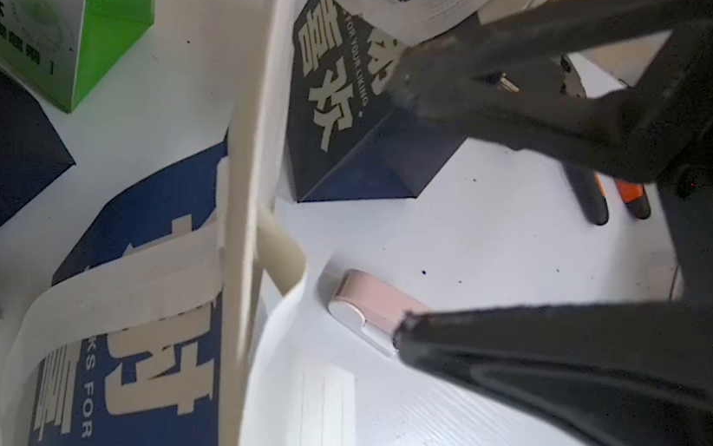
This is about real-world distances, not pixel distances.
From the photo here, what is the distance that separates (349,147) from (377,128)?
2.4 centimetres

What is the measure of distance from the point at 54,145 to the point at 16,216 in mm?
61

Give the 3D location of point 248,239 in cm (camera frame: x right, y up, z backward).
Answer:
(-2.3, -0.3, -11.8)

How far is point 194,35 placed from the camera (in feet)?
1.42

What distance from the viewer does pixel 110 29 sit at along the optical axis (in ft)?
1.18

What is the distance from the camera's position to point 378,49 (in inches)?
13.58

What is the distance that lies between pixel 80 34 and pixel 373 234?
9.43 inches

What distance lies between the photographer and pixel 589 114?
18.5 centimetres

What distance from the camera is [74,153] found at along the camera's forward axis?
35.8 cm

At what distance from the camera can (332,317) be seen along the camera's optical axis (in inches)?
15.79

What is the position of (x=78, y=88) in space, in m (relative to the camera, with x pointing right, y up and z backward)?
(-0.186, 0.085, -0.357)

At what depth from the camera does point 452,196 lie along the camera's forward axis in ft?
1.59

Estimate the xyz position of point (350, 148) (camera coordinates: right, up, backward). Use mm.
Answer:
(-7, 43, -365)

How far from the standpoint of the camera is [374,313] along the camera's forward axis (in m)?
0.39

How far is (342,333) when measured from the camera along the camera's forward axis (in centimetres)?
40.1
